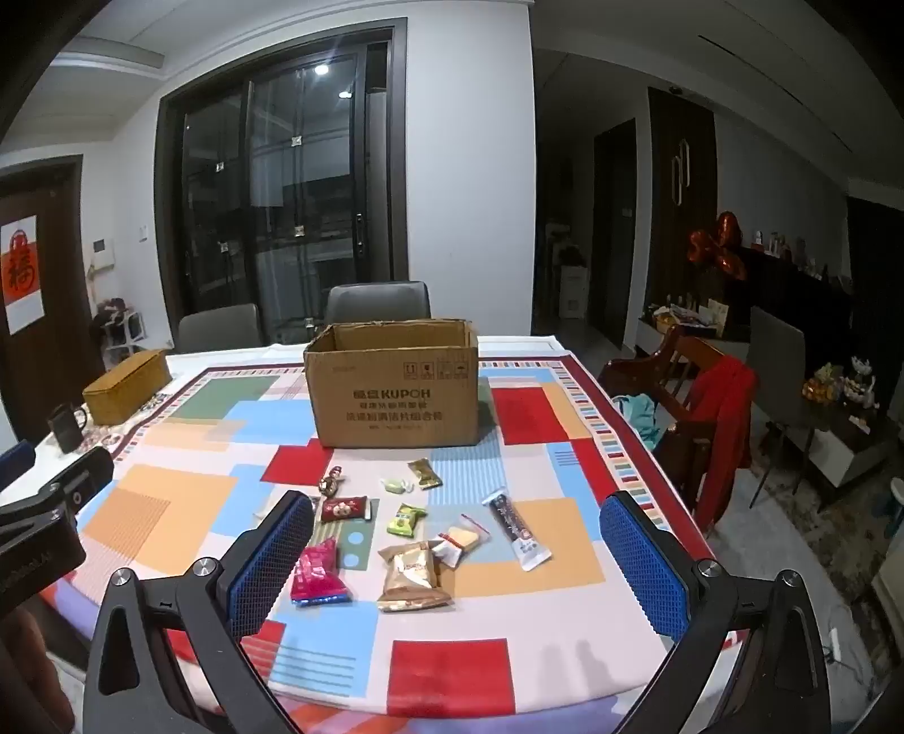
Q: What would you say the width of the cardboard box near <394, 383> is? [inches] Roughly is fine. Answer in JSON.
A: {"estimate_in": 9}
